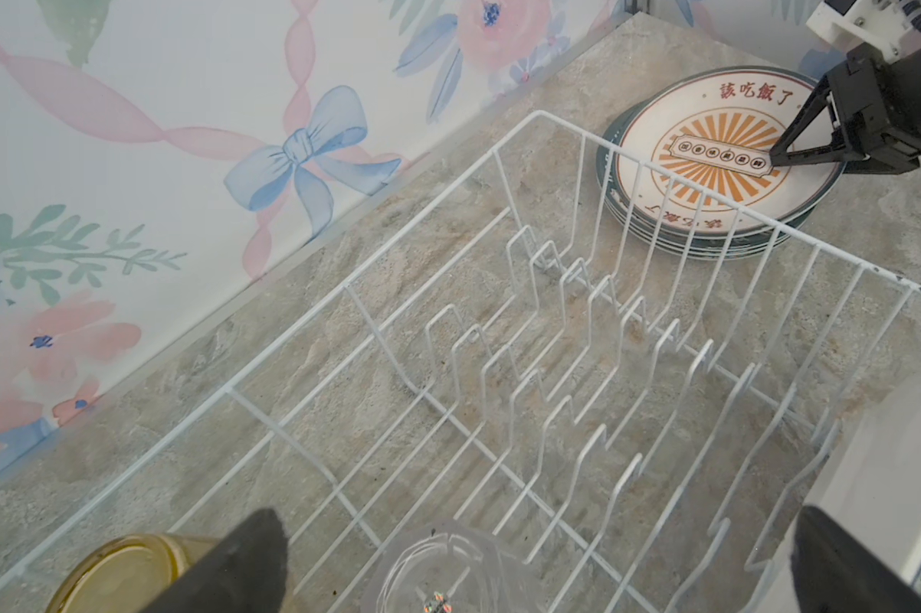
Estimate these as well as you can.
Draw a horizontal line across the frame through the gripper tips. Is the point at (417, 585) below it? yes
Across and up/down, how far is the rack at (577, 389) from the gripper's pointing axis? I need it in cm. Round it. right: 3, down: 19
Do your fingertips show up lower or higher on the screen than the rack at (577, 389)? lower
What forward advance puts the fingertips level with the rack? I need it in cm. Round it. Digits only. 24
